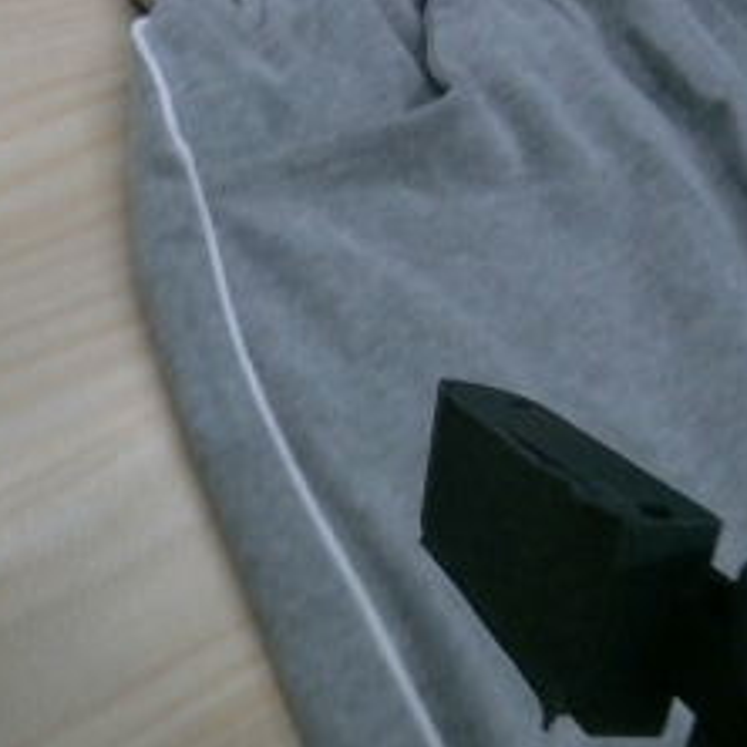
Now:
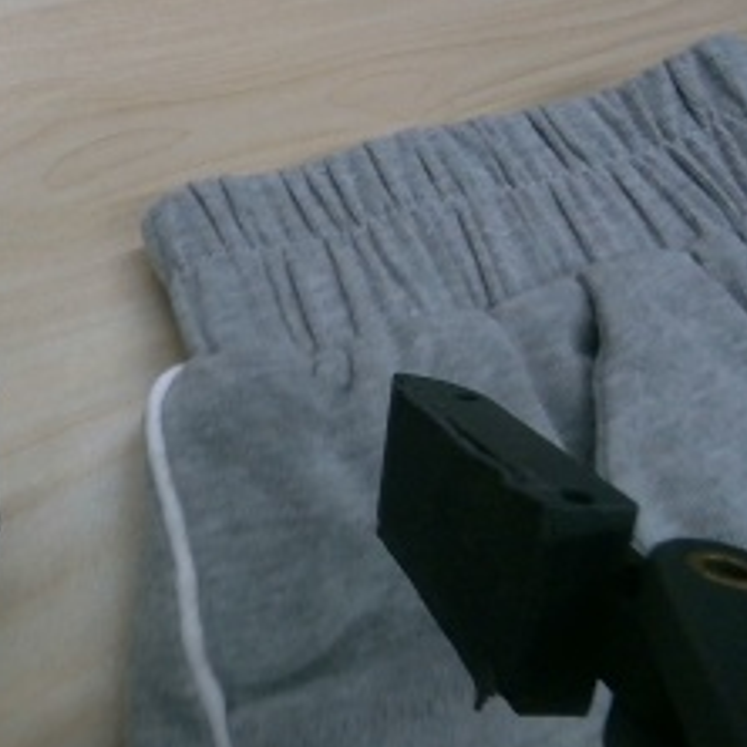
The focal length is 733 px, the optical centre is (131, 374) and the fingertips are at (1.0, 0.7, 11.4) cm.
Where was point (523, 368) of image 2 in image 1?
[383, 19]
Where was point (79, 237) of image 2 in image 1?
out of view
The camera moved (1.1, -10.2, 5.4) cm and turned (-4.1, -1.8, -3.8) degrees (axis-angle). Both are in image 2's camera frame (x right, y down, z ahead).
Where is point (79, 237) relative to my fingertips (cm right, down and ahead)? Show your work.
Same point in image 1: out of view, so can't triangulate
Estimated depth ~ 16.1 cm
Right of the camera = (x - centre x) * depth / focal length = (79 - 131) * 16.1 / 733 = -1.1 cm
Down from the camera = (y - centre y) * depth / focal length = (237 - 374) * 16.1 / 733 = -3.0 cm
Offset = (right, down, depth) - fingertips = (-1.1, -3.0, 16.1) - (1.0, 0.7, 11.4) = (-2.1, -3.7, 4.7) cm
Would closing now pinch that exact spot? no
